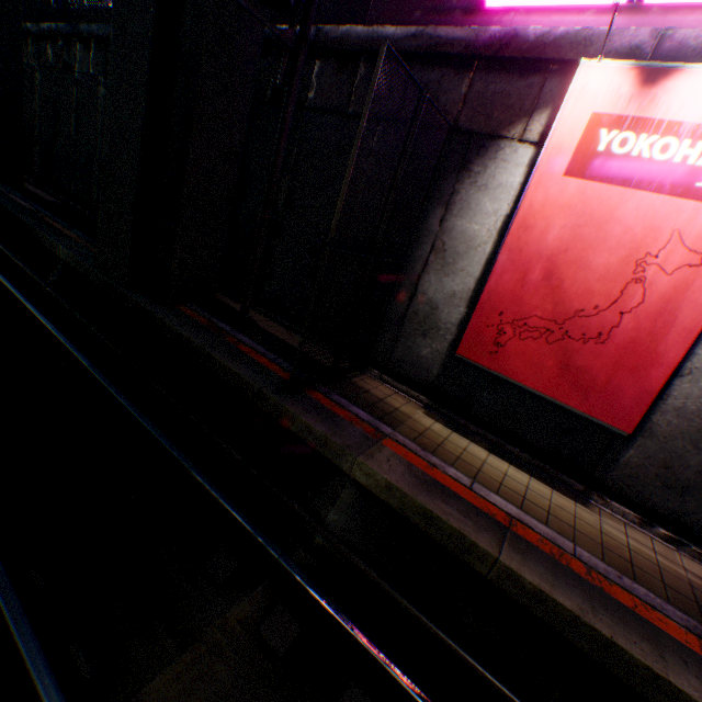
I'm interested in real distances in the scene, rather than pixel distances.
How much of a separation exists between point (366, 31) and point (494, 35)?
2.52 metres

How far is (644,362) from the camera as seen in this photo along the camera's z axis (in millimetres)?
4668

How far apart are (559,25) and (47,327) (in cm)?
1068

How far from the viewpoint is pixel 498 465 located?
5.76 metres

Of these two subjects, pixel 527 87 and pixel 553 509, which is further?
pixel 527 87

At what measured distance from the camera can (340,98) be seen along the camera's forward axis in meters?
7.36

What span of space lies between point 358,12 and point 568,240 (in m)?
6.64

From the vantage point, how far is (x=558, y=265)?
16.6 ft

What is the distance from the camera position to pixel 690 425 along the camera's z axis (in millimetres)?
4988

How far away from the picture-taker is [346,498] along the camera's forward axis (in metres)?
4.96

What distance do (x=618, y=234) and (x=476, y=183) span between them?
7.98 ft

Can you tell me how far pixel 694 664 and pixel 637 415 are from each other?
2.62 m

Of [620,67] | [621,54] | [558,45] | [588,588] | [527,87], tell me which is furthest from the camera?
[527,87]

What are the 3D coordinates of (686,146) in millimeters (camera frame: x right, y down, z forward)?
(4020, -2454, 4211)

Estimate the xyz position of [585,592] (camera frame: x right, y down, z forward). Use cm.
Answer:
(256, 265, 384)

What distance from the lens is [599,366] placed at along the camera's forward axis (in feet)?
16.2

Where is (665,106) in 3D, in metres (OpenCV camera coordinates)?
(3.82, -2.97, 4.27)

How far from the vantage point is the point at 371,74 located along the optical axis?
22.7 feet

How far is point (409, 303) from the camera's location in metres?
7.12

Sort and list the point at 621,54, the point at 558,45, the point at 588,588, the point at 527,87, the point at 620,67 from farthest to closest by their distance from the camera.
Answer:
the point at 527,87 > the point at 558,45 > the point at 621,54 > the point at 620,67 > the point at 588,588

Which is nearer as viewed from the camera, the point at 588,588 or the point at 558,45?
the point at 588,588

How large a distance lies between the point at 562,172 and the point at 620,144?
0.67 m
